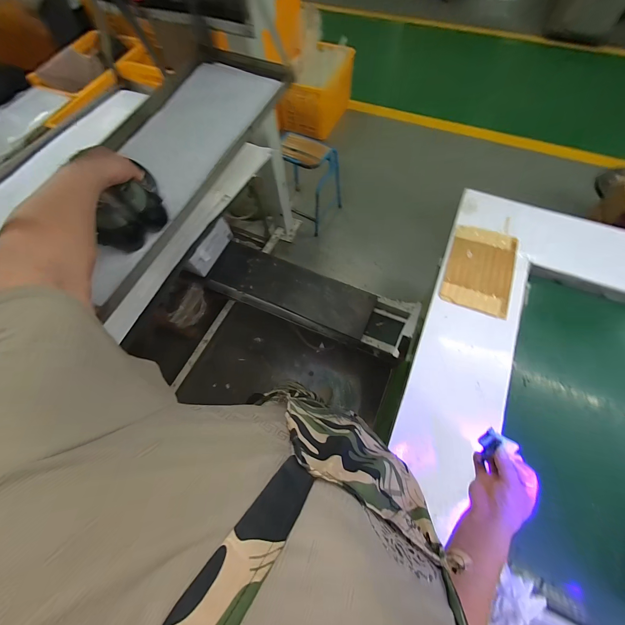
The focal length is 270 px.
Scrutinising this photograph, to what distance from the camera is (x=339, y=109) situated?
232.2cm

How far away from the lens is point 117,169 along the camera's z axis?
447 millimetres

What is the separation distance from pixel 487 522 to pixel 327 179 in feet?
5.424

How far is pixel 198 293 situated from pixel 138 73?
1.468 metres

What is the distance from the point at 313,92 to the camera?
1995mm

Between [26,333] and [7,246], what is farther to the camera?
[7,246]

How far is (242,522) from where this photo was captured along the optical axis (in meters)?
0.161

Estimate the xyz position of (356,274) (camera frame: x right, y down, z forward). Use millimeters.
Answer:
(315, -273, 1947)

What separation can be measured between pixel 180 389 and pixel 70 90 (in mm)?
1916

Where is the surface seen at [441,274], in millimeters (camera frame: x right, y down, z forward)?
(401, -119, 840)

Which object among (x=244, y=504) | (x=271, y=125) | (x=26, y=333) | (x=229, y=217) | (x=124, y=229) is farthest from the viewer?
(x=229, y=217)

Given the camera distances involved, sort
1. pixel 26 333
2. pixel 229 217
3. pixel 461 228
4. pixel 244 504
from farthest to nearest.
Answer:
pixel 229 217 > pixel 461 228 > pixel 26 333 > pixel 244 504

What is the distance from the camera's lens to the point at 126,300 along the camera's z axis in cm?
85.1

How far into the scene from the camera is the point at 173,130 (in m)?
0.693

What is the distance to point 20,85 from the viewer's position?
4.733ft

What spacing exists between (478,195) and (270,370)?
1.275 m

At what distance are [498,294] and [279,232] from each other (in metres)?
1.391

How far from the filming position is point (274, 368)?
1564 millimetres

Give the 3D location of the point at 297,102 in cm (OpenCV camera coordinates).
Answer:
(-10.9, -158.3, 202.6)

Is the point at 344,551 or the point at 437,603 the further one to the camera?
the point at 437,603

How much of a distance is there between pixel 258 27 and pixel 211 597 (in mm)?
998

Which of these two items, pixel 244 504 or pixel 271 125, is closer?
pixel 244 504

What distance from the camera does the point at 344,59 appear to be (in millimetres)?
2091
